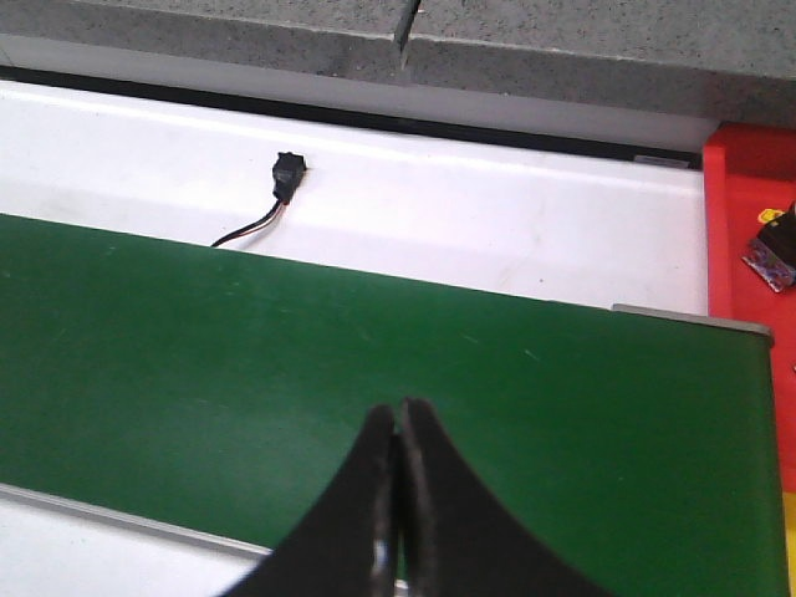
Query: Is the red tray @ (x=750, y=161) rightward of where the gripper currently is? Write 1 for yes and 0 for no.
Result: 1
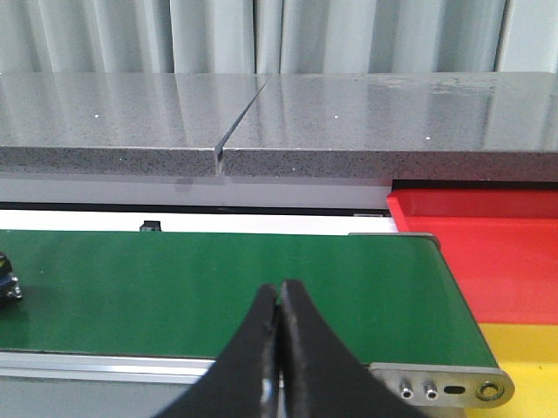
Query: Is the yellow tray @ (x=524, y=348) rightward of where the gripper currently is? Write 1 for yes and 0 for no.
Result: 1
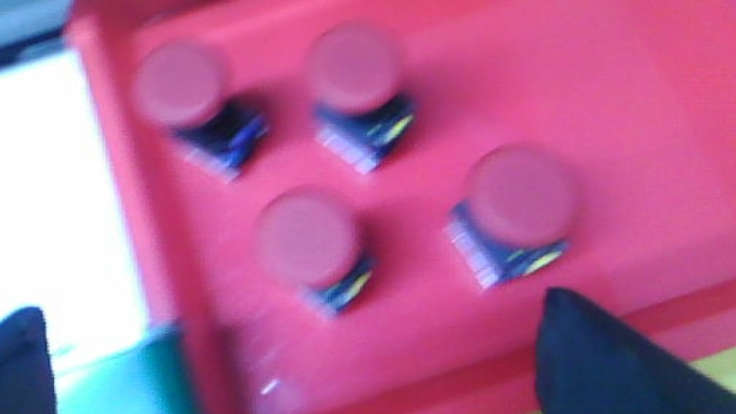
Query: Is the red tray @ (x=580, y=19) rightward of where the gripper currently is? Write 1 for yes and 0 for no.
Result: 1
